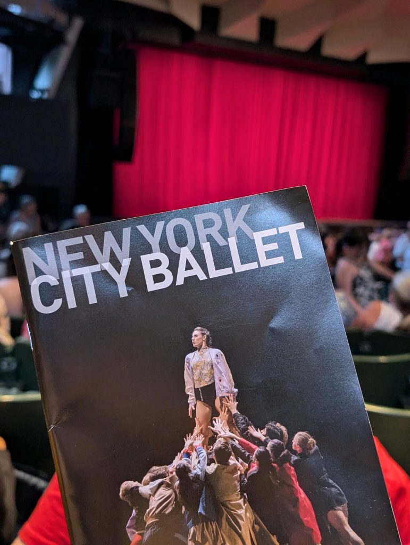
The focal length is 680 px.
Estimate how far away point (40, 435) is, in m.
3.849
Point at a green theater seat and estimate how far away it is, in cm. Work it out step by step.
Position in the image: (25, 364)
Endpoints: (20, 337), (31, 389)
Apparent span = √((31 − 20)² + (389 − 337)²) = 53 px
Physical span ≈ 37.0 cm
Distance = focal length × physical span ÷ apparent span = 680 × 37.0 ÷ 53 = 474.7 cm
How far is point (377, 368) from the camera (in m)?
4.613
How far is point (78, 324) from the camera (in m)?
2.761
